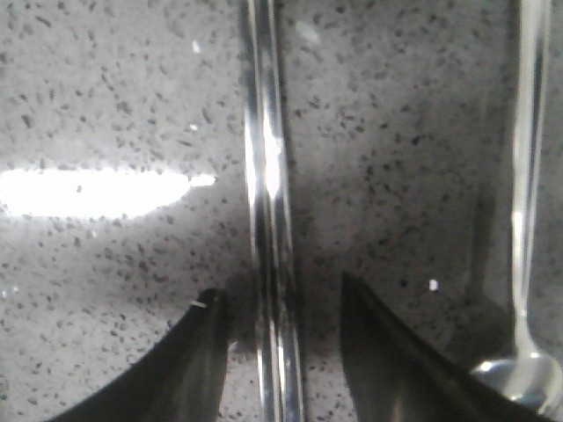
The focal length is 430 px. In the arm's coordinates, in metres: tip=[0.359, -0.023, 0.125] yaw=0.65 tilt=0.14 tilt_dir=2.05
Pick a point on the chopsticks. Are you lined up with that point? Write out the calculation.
Chopsticks: pixel (269, 220)
Going straight down, the gripper lands at: (288, 302)
Offset right in the picture ~ -0.005 m
Offset up in the picture ~ 0.025 m
Picture right, in the arm's axes = (cos(yaw), sin(yaw)) = (cos(0.65), sin(0.65)) = (0.796, 0.605)
Picture up, in the arm's axes = (-sin(yaw), cos(yaw)) = (-0.605, 0.796)
Move = offset right * picture right + offset up * picture up = -0.005 * (0.796, 0.605) + 0.025 * (-0.605, 0.796) = (-0.019, 0.017) m
Target = tip + move = (0.359, -0.023) + (-0.019, 0.017) = (0.340, -0.006) m
Length of the move = sqrt((-0.019)**2 + 0.017**2) = 0.025 m
Lined up (within 0.02 m)? 0.025 >= 0.02, so no
